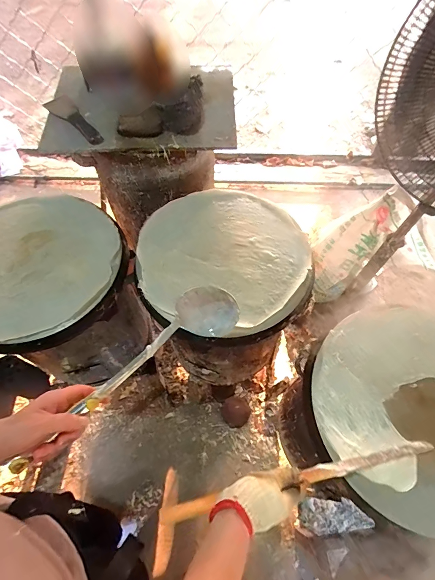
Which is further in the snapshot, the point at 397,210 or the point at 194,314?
the point at 397,210

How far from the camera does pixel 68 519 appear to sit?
1.518 ft

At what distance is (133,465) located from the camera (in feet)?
4.200

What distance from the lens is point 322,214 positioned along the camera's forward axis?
195.8 centimetres

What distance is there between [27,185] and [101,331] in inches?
68.70

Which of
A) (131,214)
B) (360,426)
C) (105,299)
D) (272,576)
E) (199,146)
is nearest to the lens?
(360,426)

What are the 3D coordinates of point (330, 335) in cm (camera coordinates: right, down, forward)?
(22.8, 9.2, 65.6)

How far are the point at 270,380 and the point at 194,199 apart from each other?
0.961m

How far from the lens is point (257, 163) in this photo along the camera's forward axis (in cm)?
231.4

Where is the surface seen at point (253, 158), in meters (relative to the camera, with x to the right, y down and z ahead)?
(0.261, -0.950, 2.355)

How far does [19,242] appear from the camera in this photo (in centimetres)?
73.8

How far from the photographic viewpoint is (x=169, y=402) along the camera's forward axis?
54.94 inches

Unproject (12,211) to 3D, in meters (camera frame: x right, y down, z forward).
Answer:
(-0.500, -0.192, 0.796)

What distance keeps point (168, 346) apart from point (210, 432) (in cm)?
40.8

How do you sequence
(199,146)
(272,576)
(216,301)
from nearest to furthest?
(216,301)
(199,146)
(272,576)

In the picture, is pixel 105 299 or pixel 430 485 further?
pixel 105 299

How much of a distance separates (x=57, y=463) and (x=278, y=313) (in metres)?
1.161

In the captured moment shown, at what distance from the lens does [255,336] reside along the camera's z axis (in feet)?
2.192

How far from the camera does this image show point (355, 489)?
53.9cm

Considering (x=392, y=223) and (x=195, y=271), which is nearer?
(x=195, y=271)

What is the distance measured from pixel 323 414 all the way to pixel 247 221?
457 millimetres

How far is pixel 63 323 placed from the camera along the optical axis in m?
0.651

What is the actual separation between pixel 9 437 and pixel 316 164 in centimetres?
237.6
